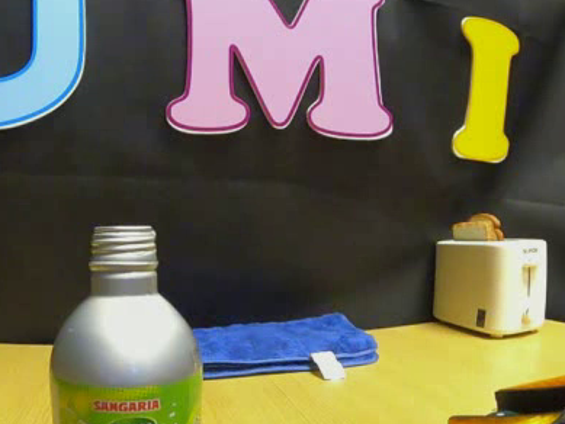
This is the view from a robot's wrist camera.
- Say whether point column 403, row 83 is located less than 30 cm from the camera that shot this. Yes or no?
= no
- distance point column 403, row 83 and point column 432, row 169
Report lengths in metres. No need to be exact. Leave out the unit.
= 0.17
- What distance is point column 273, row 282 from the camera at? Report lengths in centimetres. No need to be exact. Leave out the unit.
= 73
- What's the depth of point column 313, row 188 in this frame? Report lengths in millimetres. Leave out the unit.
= 722
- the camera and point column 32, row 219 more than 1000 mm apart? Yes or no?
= no
